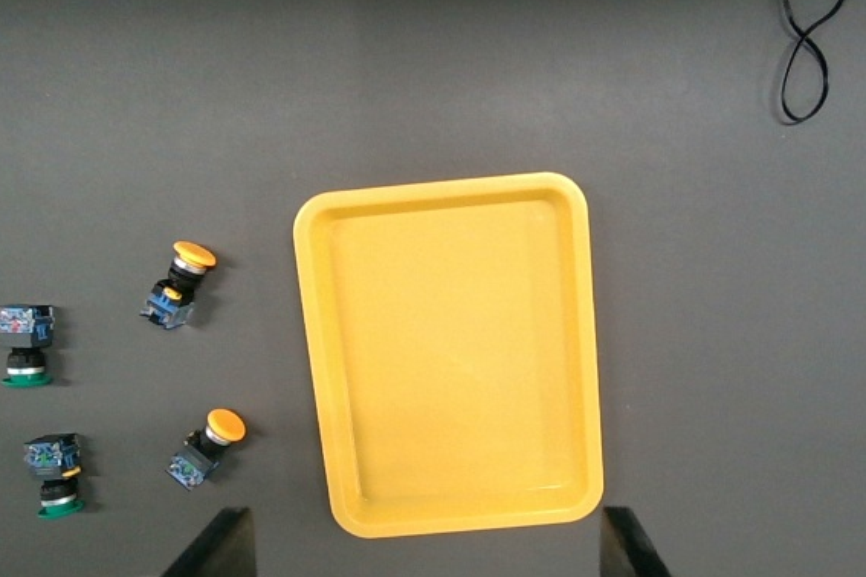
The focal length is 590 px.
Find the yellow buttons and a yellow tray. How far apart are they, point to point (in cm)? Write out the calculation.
Yellow buttons: at (177, 283), depth ~ 54.4 cm
Yellow tray: at (443, 356), depth ~ 57.6 cm
Difference across the image ~ 25.5 cm
Depth difference = 57.6 - 54.4 = 3.2 cm
Total distance = sqrt(difference across the image**2 + depth difference**2) = sqrt(25.5**2 + 3.2**2) = 25.7 cm
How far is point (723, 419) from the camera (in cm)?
58.3
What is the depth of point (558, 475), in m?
0.593
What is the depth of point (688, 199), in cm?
55.0
